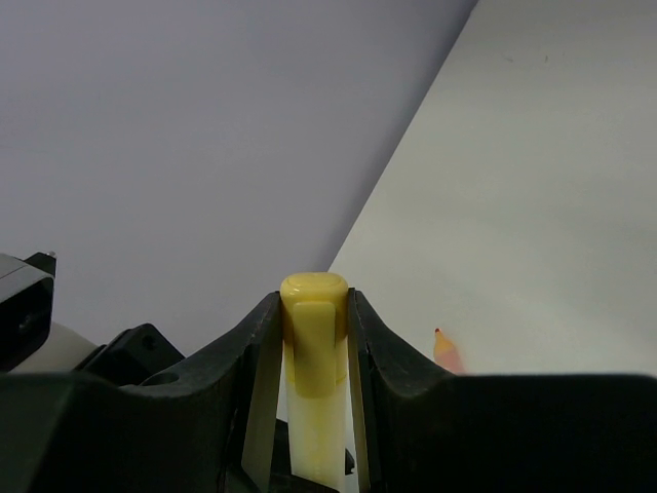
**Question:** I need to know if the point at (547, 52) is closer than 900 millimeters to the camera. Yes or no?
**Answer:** yes

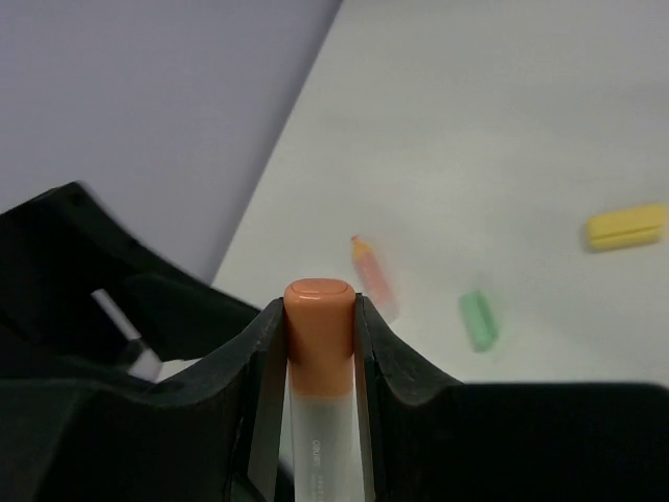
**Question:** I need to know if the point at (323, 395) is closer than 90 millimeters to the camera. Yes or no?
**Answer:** no

